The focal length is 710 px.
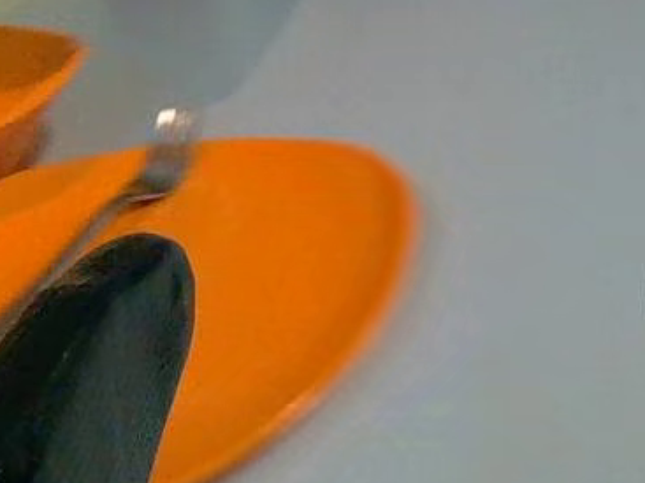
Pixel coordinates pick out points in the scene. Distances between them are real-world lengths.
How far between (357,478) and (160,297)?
0.131m

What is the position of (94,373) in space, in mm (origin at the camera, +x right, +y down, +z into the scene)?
(-22, 13, 72)

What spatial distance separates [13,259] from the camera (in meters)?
0.317

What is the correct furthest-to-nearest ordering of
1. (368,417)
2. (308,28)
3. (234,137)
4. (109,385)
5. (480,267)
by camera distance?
(308,28) → (234,137) → (480,267) → (368,417) → (109,385)

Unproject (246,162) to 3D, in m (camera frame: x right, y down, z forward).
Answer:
(-0.036, -0.038, 0.346)

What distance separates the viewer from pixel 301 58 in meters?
0.469

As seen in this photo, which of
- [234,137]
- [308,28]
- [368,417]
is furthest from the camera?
[308,28]

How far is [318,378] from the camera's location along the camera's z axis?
23.2 centimetres

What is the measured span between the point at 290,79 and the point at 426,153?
13.7cm

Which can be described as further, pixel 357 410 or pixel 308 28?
pixel 308 28

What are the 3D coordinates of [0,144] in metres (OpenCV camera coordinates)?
(-0.160, -0.049, 0.364)

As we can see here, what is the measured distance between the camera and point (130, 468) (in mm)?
84

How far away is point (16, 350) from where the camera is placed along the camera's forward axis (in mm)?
71

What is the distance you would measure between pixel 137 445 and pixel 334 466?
0.132 metres

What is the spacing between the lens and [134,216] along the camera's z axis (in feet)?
1.088

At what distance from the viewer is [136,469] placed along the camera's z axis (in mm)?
86

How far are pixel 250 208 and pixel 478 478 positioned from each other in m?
0.163

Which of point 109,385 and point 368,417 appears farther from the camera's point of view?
point 368,417

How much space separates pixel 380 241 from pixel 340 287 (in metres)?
0.027

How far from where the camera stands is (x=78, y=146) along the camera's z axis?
1.322 ft

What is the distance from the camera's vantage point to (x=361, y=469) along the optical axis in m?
0.207

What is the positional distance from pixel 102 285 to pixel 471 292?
0.628ft

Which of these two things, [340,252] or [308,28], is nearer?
[340,252]
